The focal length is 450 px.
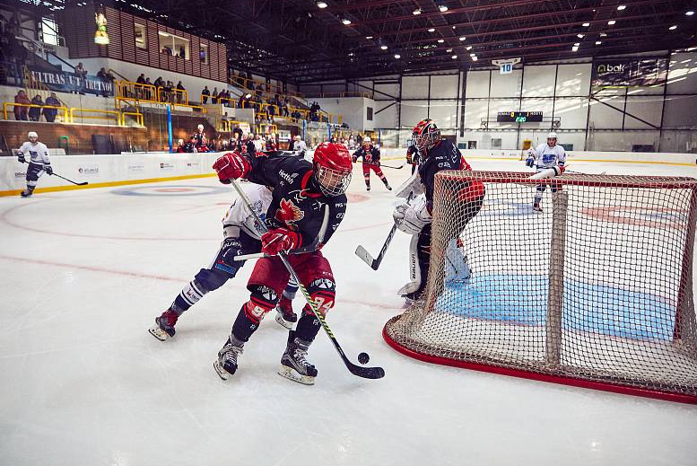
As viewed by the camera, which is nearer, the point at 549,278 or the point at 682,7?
the point at 549,278

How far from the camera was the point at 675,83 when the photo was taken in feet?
85.1

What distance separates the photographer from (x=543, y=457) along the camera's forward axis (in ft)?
5.32

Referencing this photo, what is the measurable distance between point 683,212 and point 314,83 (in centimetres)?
3562

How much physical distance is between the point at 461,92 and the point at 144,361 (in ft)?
103

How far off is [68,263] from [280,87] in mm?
31649

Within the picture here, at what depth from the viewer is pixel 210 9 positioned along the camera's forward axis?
58.5ft

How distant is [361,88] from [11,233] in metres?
31.7

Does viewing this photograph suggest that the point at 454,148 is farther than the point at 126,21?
No

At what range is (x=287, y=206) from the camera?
2.05 m

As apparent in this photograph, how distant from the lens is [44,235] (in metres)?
5.26

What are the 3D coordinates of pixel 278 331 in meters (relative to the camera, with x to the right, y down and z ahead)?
(-0.43, 0.60, 2.72)

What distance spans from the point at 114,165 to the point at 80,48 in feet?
30.9

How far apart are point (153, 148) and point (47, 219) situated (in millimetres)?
6369

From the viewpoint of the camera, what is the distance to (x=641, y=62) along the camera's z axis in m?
26.4

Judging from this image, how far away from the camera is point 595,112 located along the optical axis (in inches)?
1089

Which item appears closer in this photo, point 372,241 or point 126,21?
point 372,241

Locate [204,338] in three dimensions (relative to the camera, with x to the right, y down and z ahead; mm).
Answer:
(-835, 607, 2582)

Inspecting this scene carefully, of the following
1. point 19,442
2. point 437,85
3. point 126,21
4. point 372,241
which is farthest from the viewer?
point 437,85

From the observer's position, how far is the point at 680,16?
63.4ft

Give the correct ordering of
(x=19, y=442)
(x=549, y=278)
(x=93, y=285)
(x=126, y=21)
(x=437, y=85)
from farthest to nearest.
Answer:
(x=437, y=85) → (x=126, y=21) → (x=93, y=285) → (x=549, y=278) → (x=19, y=442)

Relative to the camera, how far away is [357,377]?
7.14 feet

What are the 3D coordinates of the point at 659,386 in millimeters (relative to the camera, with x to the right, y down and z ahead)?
(1393, 686, 2018)
